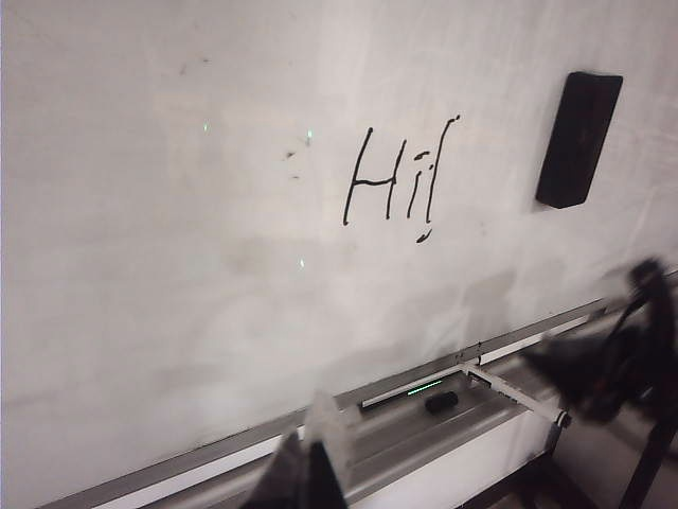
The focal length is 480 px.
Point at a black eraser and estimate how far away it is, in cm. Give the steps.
Pixel: (577, 139)
Opposite edges: (557, 208), (596, 74)
Size in pixels = sqrt((596 - 557)**2 + (208 - 74)**2) = 140 px
Physical size ~ 12.7 cm
Depth = focal length * physical size / size in pixels = 480 * 12.7 / 140 = 43.5 cm
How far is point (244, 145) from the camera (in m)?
0.290
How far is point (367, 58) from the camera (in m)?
0.313
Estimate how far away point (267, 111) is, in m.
0.289
